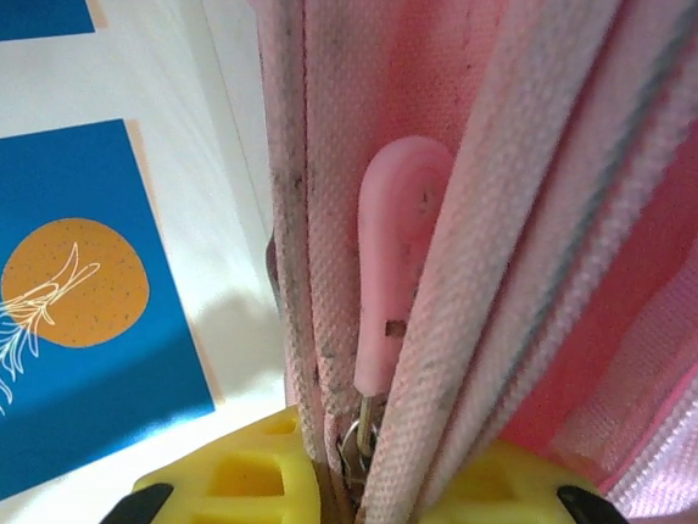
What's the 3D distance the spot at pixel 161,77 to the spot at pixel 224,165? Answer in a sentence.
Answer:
The distance of the spot at pixel 161,77 from the spot at pixel 224,165 is about 5.4 inches.
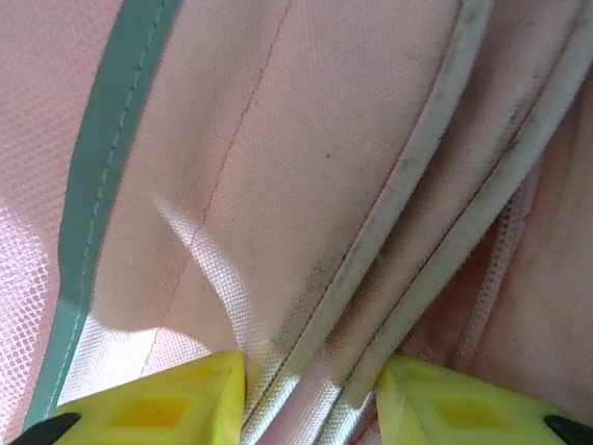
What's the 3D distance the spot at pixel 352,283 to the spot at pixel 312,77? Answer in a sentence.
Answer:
The distance of the spot at pixel 352,283 from the spot at pixel 312,77 is about 1.5 inches.
